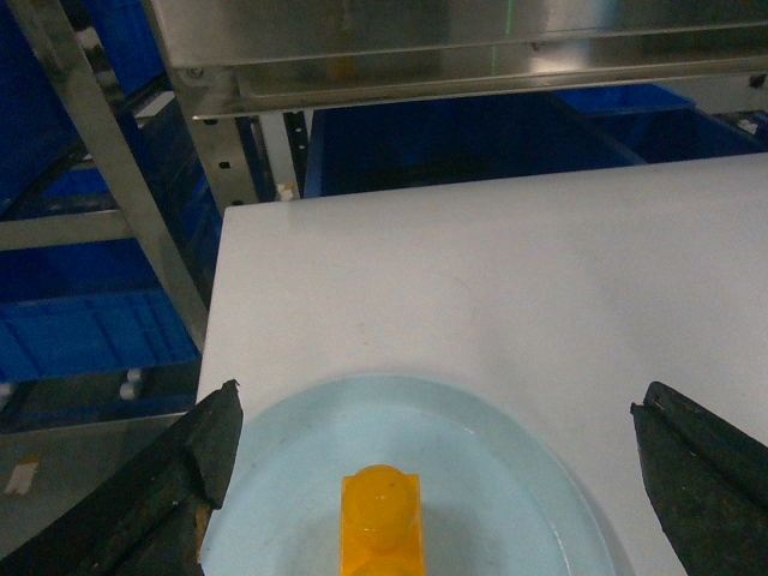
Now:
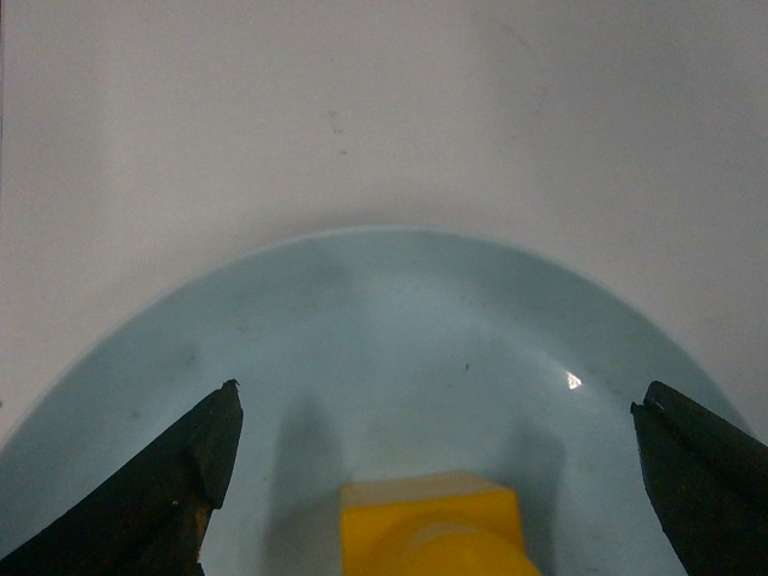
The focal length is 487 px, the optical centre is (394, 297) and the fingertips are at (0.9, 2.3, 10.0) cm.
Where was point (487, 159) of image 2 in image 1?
[443, 343]
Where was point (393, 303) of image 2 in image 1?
[380, 416]
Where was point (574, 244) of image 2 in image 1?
[489, 386]
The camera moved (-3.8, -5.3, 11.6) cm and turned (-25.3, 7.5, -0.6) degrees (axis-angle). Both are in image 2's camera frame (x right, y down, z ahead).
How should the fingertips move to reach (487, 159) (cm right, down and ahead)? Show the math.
Same point in image 1: (443, 343)
Lens distortion: small
Corrected for the turn = (443, 343) rotated by (25.3, -7.5, 0.6) degrees = (380, 121)
Shift in x = 380 - 487 = -107 px
Pixels from centre = 380 - 394 = -14 px
Depth = (focal length * move right - pixels from centre * move ahead) / shift = (487 * (-3.8) - (-14) * 11.6) / (-107) = (-1850.6 - (-162.4)) / (-107) = -1688.2 / (-107) = 15.8 cm
Right of the camera = (x - centre x) * depth / focal length = (487 - 394) * 15.8 / 487 = 3.0 cm
Down from the camera = (y - centre y) * depth / focal length = (159 - 297) * 15.8 / 487 = -4.5 cm
Offset = (right, down, depth) - fingertips = (3.0, -4.5, 15.8) - (0.9, 2.3, 10.0) = (2.1, -6.8, 5.8) cm
Between the fingers? no
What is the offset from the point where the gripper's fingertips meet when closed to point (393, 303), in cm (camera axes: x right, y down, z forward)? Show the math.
Same point in image 1: (380, 416)
Lens distortion: small
Corrected for the turn = (380, 416) rotated by (25.3, -7.5, 0.6) degrees = (315, 197)
Shift in y = 197 - 303 = -106 px
Pixels from centre = 197 - 297 = -100 px
Depth = (focal length * move down - pixels from centre * move ahead) / shift = (487 * (-5.3) - (-100) * 11.6) / (-106) = (-2581.1 - (-1160)) / (-106) = -1421.1 / (-106) = 13.4 cm
Right of the camera = (x - centre x) * depth / focal length = (393 - 394) * 13.4 / 487 = 0.0 cm
Down from the camera = (y - centre y) * depth / focal length = (303 - 297) * 13.4 / 487 = 0.2 cm
Offset = (right, down, depth) - fingertips = (0.0, 0.2, 13.4) - (0.9, 2.3, 10.0) = (-0.9, -2.1, 3.4) cm
Between the fingers? no
